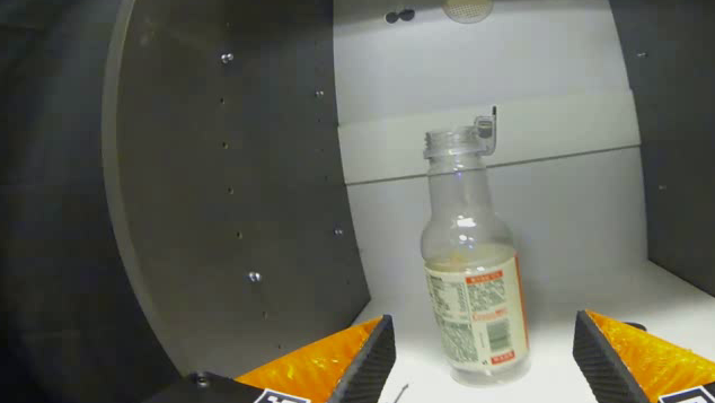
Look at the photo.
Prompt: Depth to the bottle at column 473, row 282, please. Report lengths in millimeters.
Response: 181 millimeters.

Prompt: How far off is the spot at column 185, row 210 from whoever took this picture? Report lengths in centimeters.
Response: 18.2 centimeters.

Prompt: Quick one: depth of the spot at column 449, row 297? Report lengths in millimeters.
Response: 190 millimeters.

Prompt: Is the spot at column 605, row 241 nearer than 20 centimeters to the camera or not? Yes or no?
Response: No.

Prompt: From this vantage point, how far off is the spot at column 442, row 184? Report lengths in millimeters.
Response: 201 millimeters.

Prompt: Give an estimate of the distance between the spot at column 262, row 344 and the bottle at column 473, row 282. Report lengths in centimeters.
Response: 14.5 centimeters.

